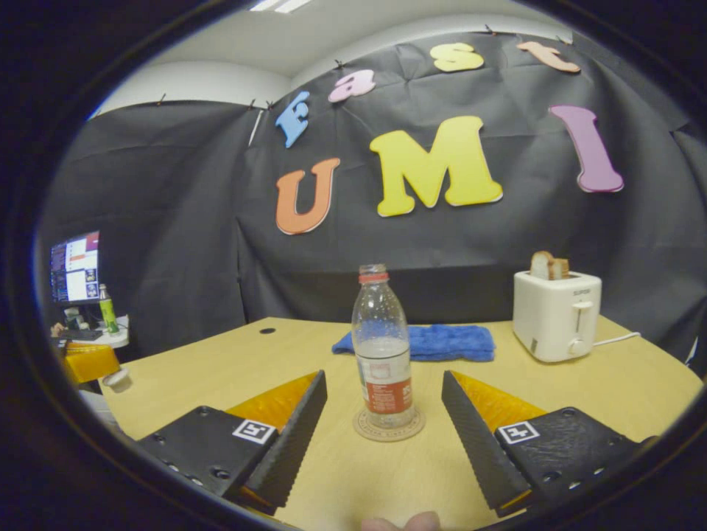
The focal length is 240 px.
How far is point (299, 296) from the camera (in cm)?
88.7
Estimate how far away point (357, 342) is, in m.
0.23
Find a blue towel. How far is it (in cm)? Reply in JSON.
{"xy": [442, 341], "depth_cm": 48.7}
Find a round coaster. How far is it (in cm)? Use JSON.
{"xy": [380, 434], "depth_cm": 22.3}
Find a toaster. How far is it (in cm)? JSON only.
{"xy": [557, 304], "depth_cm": 31.3}
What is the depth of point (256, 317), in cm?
104.2
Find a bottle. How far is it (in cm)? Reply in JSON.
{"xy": [380, 325], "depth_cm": 22.7}
